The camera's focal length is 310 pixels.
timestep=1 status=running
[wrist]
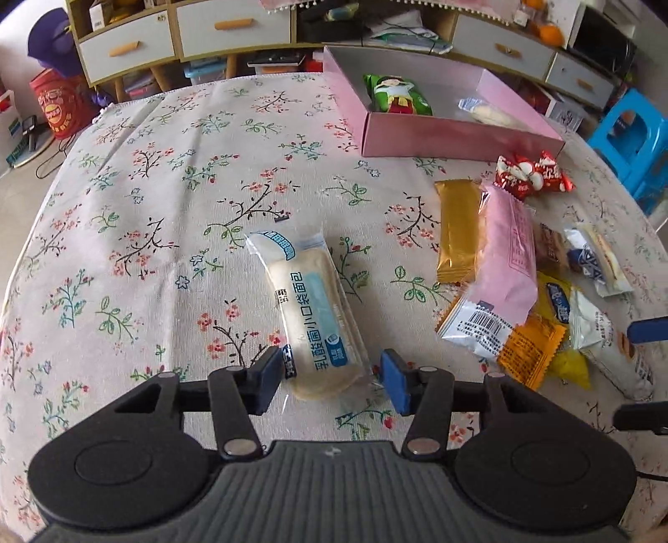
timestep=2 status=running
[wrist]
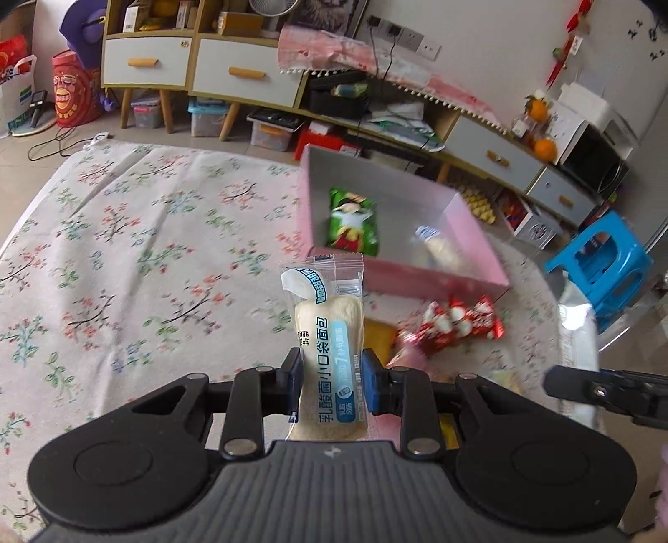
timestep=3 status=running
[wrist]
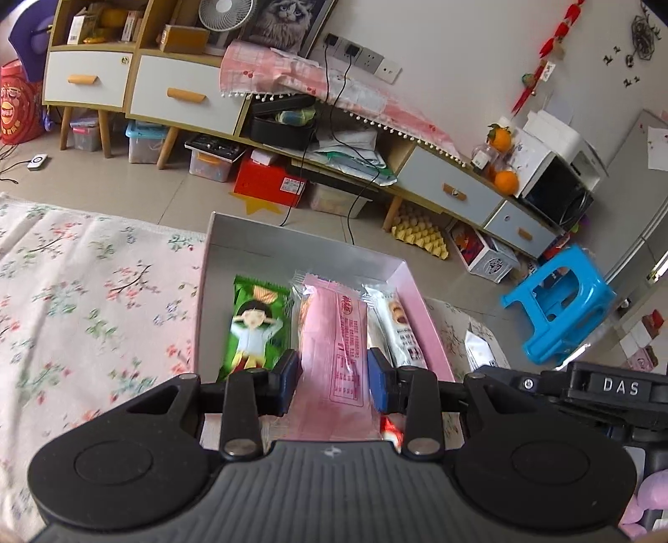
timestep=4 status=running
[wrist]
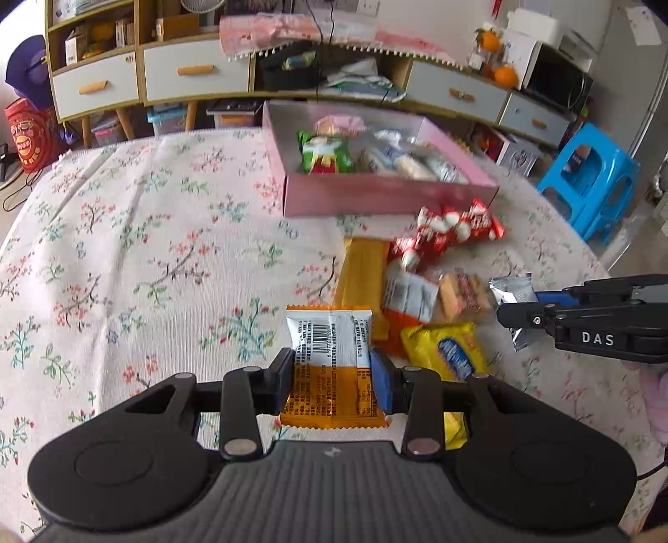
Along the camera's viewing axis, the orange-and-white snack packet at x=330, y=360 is 14.5 cm out.
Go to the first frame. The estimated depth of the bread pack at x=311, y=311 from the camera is 15.5 cm.
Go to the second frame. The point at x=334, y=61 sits 77.6 cm from the camera.
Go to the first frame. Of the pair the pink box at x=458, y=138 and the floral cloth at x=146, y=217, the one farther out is the pink box.
